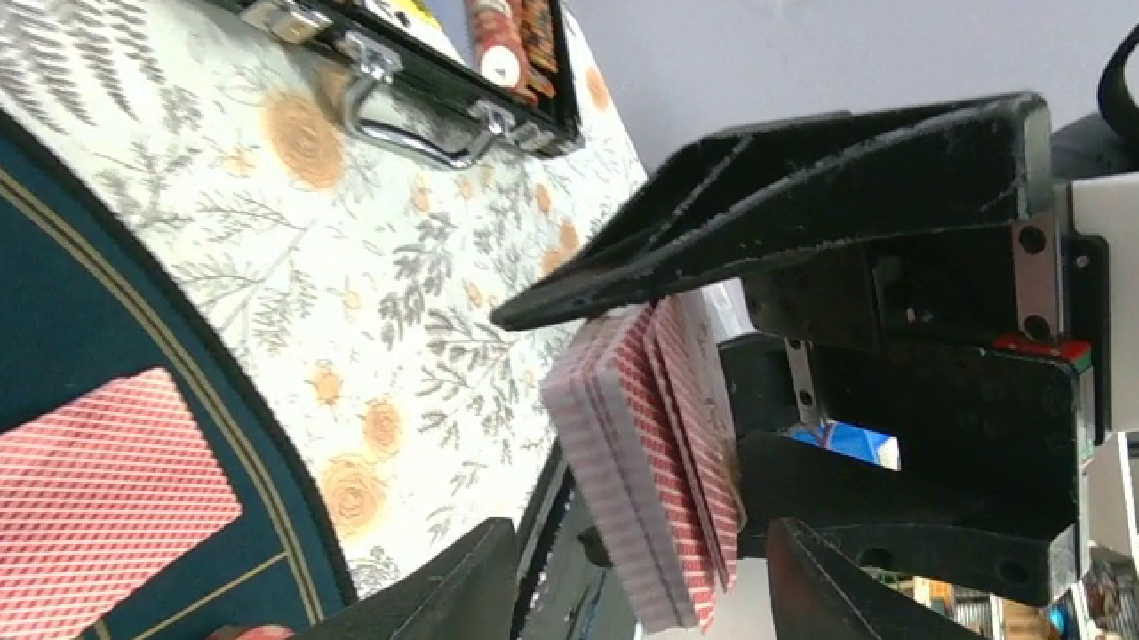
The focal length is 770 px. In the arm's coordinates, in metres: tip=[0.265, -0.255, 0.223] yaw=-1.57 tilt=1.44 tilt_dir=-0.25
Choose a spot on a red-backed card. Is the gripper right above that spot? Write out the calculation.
Red-backed card: at (52, 516)
Where the gripper would land: (604, 529)
Error right in the image ≈ -0.010 m
Error up in the image ≈ 0.027 m
Image right, in the arm's axes = (cos(yaw), sin(yaw)) = (cos(-1.57), sin(-1.57)) = (0.001, -1.000)
Image up, in the arm's axes = (-sin(yaw), cos(yaw)) = (1.000, 0.001)
Move = error right · image right + error up · image up = -0.010 · (0.001, -1.000) + 0.027 · (1.000, 0.001) = (0.027, 0.010) m
Target = tip + move = (0.265, -0.255) + (0.027, 0.010) = (0.292, -0.245) m
Length of the move = √(0.027² + 0.010²) = 0.029 m
Lined up (within 0.02 m)? 0.029 ≥ 0.02, so no
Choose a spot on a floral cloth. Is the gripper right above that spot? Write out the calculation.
Floral cloth: at (340, 251)
Where the gripper would land: (604, 529)
Error right in the image ≈ 0.074 m (measured in the arm's xy plane; from this camera angle, the point appears left of the landing spot)
Error up in the image ≈ 0.186 m
Image right, in the arm's axes = (cos(yaw), sin(yaw)) = (cos(-1.57), sin(-1.57)) = (0.001, -1.000)
Image up, in the arm's axes = (-sin(yaw), cos(yaw)) = (1.000, 0.001)
Move = error right · image right + error up · image up = 0.074 · (0.001, -1.000) + 0.186 · (1.000, 0.001) = (0.186, -0.074) m
Target = tip + move = (0.265, -0.255) + (0.186, -0.074) = (0.451, -0.329) m
Length of the move = √(0.186² + (-0.074)²) = 0.200 m
Lined up (within 0.02 m)? 0.200 ≥ 0.02, so no
